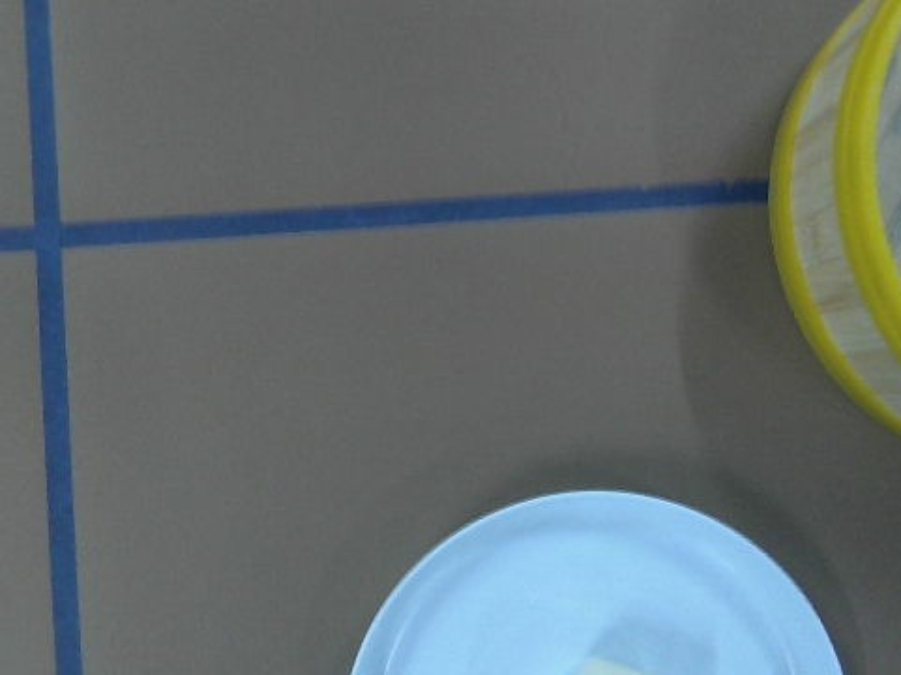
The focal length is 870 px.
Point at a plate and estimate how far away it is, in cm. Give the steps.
Location: (561, 580)
Opposite edges: (358, 658), (836, 658)
Size in the image = 836 - 358 = 478 px
Physical size ~ 17.2 cm
Distance from the camera = focal length * physical size / size in the image = 870 * 17.2 / 478 = 31.3 cm
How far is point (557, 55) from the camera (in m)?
0.343
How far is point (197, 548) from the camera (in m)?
0.334
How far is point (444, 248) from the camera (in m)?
0.340
